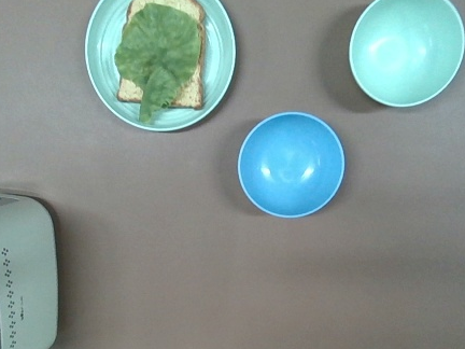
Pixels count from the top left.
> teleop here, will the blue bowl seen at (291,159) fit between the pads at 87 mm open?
No.
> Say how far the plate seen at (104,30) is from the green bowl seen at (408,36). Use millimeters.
394
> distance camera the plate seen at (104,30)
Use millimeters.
548
